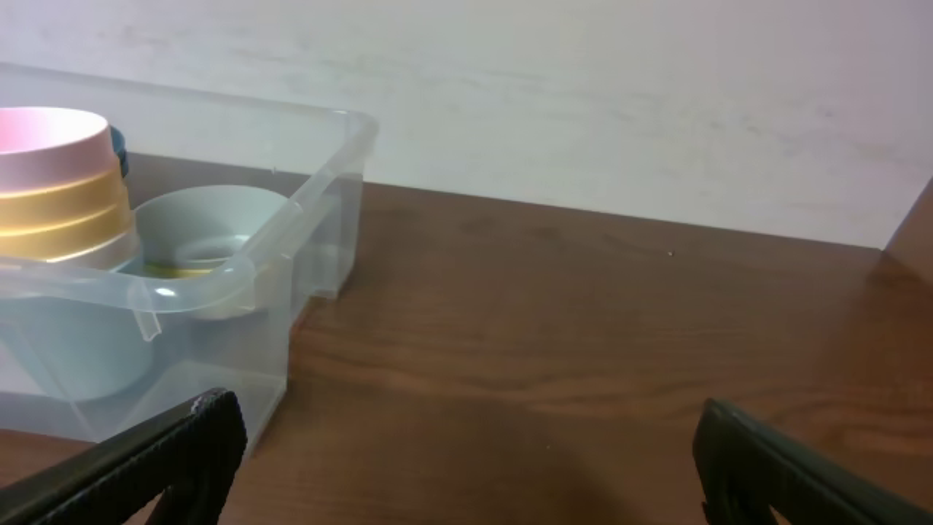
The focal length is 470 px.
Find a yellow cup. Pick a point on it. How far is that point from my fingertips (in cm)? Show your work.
Where the fingertips would meet: at (461, 434), depth: about 9.5 cm
Yellow cup: at (40, 209), depth: about 20.6 cm
Ahead = object depth - fingertip depth = 20.6 - 9.5 = 11.1 cm
Right of the fingertips: about -18.5 cm
Down from the fingertips: about -5.7 cm
Distance = sqrt(ahead^2 + right^2 + down^2) = sqrt(11.1^2 + (-18.5)^2 + (-5.7)^2) = 22.3 cm
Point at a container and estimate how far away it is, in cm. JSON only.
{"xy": [121, 341], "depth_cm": 19.5}
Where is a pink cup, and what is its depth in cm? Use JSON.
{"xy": [76, 148], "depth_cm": 21.0}
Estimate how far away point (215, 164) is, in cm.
42.8
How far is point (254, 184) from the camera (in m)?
0.43
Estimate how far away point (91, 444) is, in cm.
25.6
